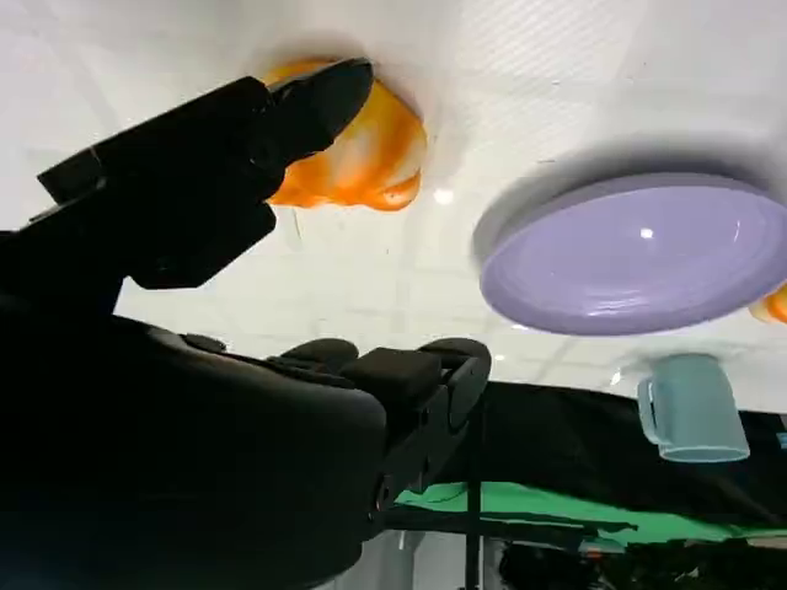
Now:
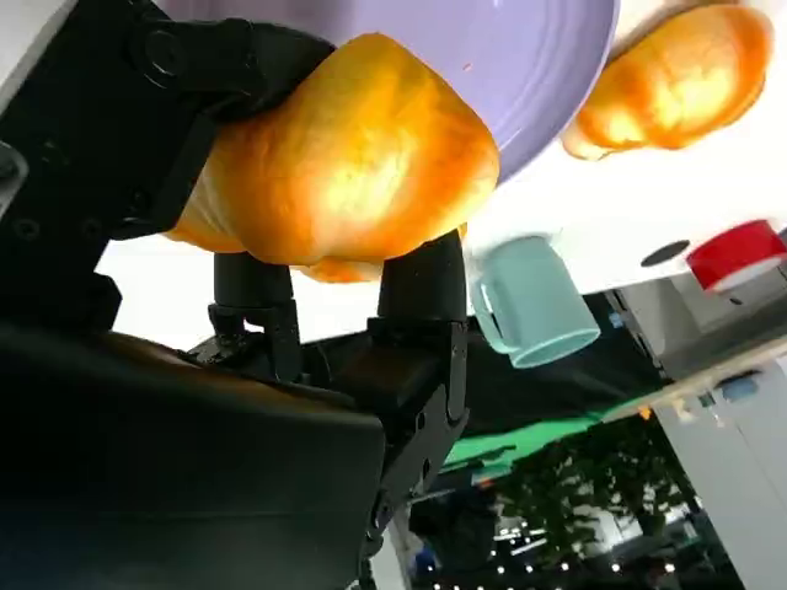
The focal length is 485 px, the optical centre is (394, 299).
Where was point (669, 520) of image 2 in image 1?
out of view
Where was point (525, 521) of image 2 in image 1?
out of view
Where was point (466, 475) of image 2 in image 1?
[576, 537]
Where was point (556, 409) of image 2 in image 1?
[692, 508]
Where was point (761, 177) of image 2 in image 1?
out of view
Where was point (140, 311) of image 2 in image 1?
[399, 335]
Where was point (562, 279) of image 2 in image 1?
[725, 396]
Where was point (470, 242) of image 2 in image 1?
[649, 347]
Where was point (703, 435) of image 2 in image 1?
out of view
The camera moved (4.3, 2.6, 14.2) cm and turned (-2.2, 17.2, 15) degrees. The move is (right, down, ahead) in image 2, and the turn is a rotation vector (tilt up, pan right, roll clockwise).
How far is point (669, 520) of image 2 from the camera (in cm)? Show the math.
Match in image 1: out of view, so can't triangulate
Depth by eye ≈ 369.0 cm
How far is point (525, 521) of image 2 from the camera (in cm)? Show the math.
Match in image 1: out of view, so can't triangulate
Depth by eye ≈ 383.7 cm
